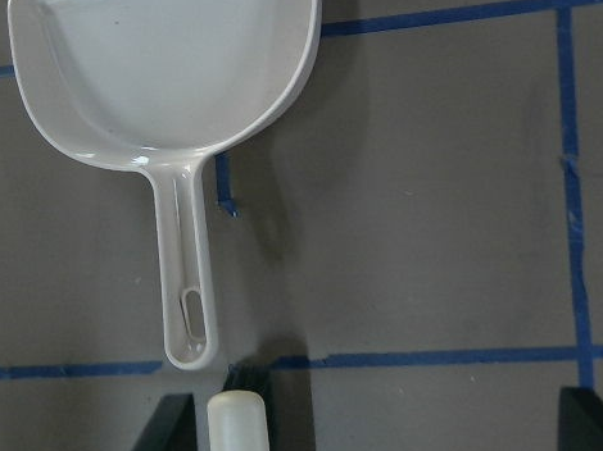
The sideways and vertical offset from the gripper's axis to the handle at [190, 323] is 10.8 centimeters left and 5.7 centimeters down.
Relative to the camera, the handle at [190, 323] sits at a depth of 40.8 centimeters.
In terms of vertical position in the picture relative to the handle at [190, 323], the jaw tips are further down.
